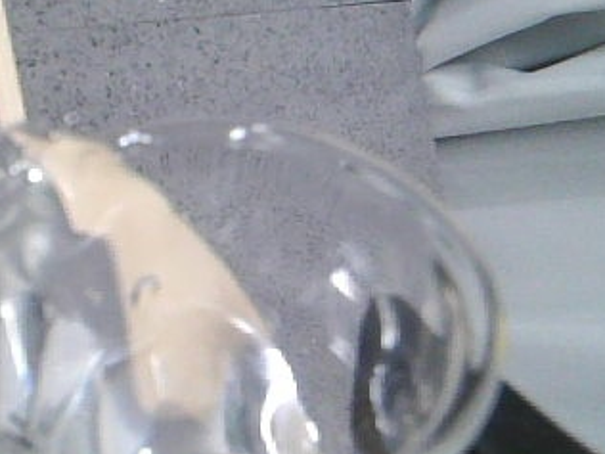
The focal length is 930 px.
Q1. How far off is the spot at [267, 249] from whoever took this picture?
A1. around 16.1 cm

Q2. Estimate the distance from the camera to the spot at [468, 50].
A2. around 55.3 cm

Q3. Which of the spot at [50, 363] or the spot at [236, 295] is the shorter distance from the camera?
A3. the spot at [50, 363]

